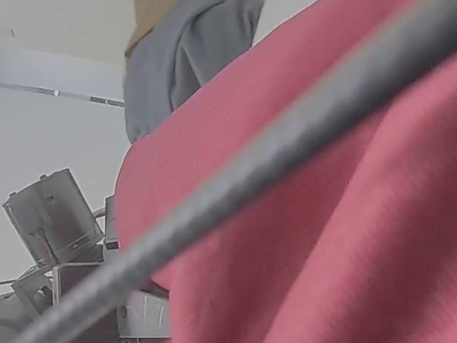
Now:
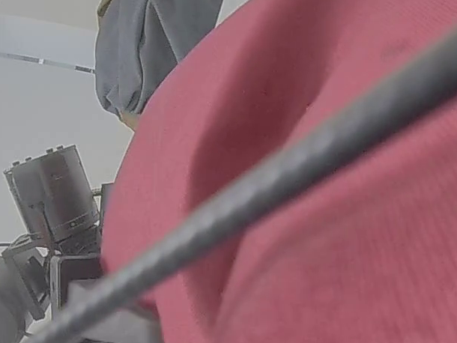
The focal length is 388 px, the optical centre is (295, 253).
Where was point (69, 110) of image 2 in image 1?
[88, 141]
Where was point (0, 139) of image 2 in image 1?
[21, 171]
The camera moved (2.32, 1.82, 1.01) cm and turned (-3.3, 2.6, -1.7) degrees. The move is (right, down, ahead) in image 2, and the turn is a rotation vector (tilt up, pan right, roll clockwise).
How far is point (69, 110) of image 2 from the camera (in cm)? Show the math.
Match in image 1: (88, 141)
Lens distortion: too large to triangulate
Depth ≈ 287.4 cm
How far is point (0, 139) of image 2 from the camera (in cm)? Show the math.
Match in image 1: (21, 171)
Lens distortion: too large to triangulate
Depth ≈ 244.8 cm
